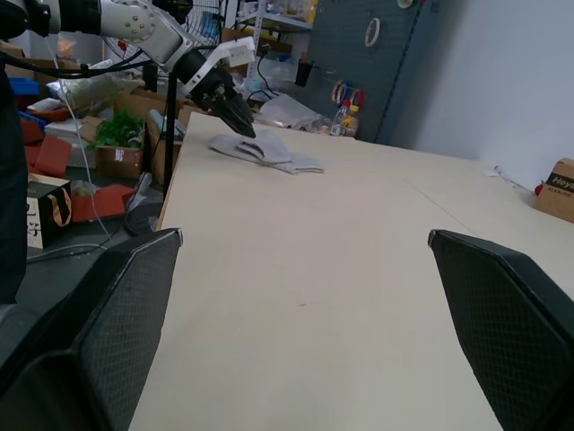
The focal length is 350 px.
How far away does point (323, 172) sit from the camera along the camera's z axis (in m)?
0.57

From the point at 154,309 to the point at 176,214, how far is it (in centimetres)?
29.1

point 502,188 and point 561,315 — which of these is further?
point 502,188

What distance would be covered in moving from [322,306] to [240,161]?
32.6 centimetres

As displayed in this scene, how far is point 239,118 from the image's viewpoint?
0.52 meters

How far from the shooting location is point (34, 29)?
1.259 ft

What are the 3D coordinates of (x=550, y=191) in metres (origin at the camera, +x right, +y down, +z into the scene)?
(0.482, -0.038, 0.638)

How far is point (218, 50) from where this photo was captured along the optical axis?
0.47 m

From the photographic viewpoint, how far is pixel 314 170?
57.3cm

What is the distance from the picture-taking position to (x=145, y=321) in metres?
0.07

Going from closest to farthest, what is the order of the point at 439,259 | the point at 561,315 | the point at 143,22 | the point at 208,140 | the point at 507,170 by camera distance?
1. the point at 561,315
2. the point at 439,259
3. the point at 143,22
4. the point at 208,140
5. the point at 507,170

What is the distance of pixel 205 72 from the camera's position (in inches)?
18.36

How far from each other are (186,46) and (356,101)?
2.844 feet

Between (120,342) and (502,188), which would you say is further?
(502,188)

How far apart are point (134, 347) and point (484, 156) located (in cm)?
101.9

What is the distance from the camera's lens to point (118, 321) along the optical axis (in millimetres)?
63

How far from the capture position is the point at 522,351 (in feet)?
0.21

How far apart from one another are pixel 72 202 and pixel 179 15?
119.0 cm

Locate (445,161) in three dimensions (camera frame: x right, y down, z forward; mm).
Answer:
(378, -123, 841)

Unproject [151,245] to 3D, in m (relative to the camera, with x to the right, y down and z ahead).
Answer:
(-0.032, 0.008, 0.082)

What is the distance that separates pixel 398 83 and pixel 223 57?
0.72 meters

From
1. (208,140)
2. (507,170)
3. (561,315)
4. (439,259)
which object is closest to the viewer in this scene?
(561,315)

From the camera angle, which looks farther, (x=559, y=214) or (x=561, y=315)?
(x=559, y=214)
